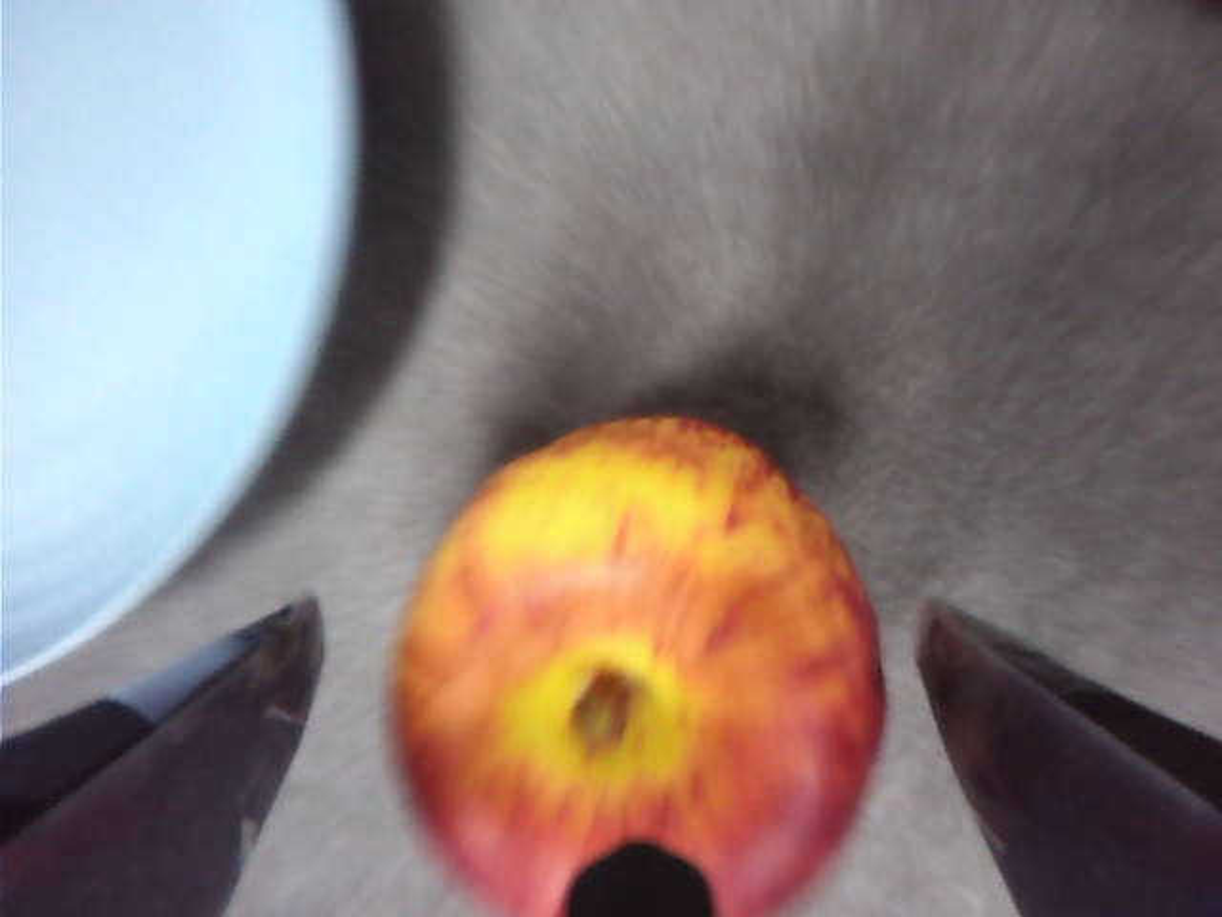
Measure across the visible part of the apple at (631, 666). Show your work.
Actual span ≈ 6.6 cm
Edges: (394, 666), (881, 666)
Span in the image = 881 - 394 = 487 px
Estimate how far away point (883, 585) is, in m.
0.172
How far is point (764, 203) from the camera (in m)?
0.167
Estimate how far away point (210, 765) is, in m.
0.100
